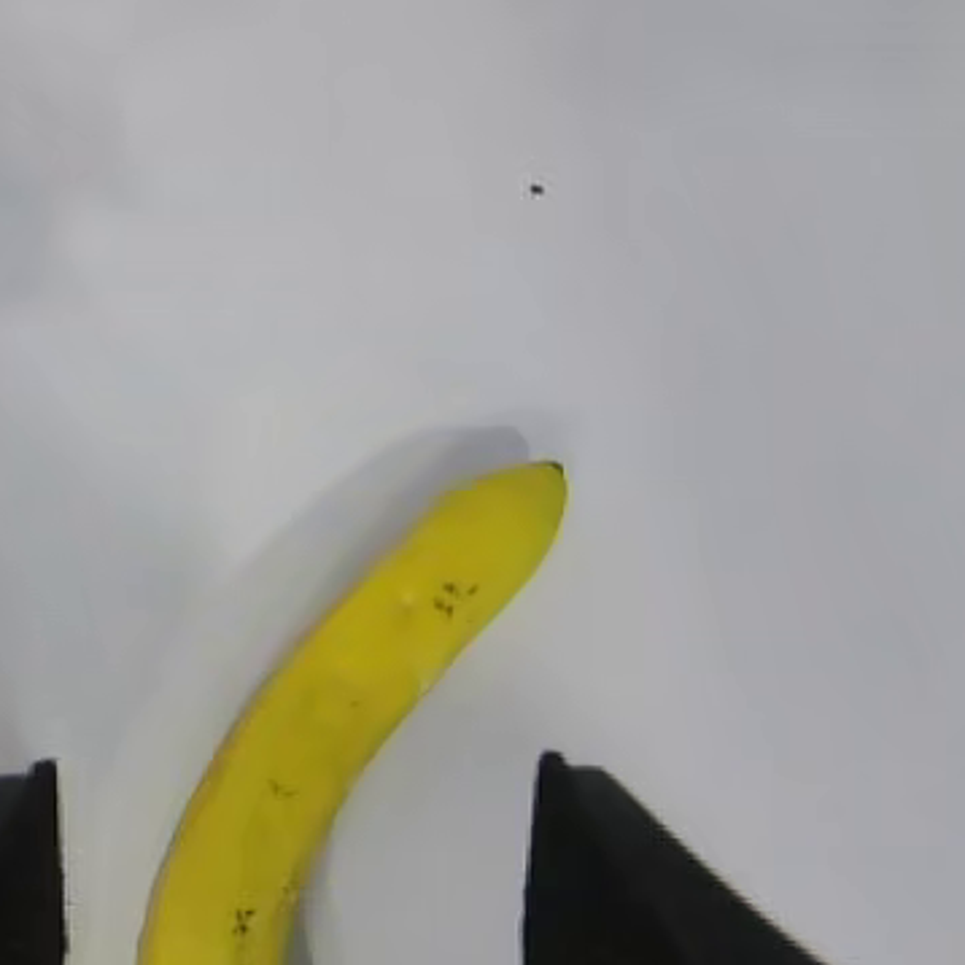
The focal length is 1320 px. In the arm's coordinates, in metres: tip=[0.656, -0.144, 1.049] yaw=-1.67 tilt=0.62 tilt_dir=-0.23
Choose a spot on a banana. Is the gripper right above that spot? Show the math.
Banana: pixel (300, 877)
Going straight down, the gripper lands at: (197, 839)
Offset right in the image ≈ 0.026 m
Offset up in the image ≈ -0.009 m
Image right, in the arm's axes = (cos(yaw), sin(yaw)) = (cos(-1.67), sin(-1.67)) = (-0.099, -0.995)
Image up, in the arm's axes = (-sin(yaw), cos(yaw)) = (0.995, -0.099)
Move = offset right × image right + offset up × image up = 0.026 × (-0.099, -0.995) + (-0.009) × (0.995, -0.099) = (-0.012, -0.025) m
New position = tip + move = (0.656, -0.144) + (-0.012, -0.025) = (0.644, -0.169) m
Length of the move = √((-0.012)² + (-0.025)²) = 0.028 m
Lined up (within 0.02 m)? 0.028 ≥ 0.02, so no
